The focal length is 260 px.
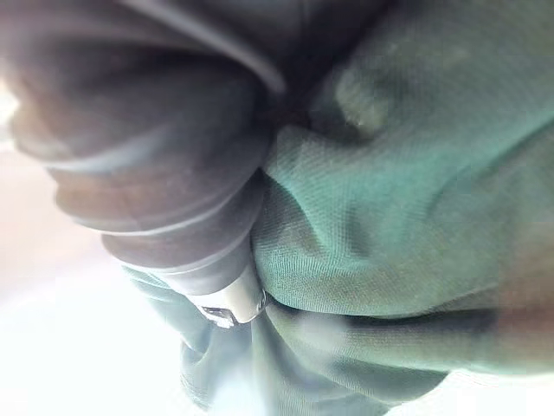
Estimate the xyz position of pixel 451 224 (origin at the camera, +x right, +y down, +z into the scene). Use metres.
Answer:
(0.046, 0.001, 0.066)

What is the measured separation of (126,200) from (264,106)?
4.0 cm

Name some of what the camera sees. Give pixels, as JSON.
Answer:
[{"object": "green cloth", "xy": [389, 217]}]

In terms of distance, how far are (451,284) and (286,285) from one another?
4.5cm

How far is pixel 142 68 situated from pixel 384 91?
48mm

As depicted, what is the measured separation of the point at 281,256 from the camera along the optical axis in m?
0.073

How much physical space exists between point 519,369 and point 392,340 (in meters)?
0.032

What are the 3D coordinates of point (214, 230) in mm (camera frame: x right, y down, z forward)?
(-15, 3, 69)

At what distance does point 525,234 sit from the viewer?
2.42 inches

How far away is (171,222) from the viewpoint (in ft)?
0.210

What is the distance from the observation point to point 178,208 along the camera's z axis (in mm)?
62

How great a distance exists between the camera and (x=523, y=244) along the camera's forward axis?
0.206 feet

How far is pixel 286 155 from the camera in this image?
0.064 metres

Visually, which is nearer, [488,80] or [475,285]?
[488,80]

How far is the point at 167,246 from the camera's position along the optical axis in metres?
0.070

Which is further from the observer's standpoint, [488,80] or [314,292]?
[314,292]

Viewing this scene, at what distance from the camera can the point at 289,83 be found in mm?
63
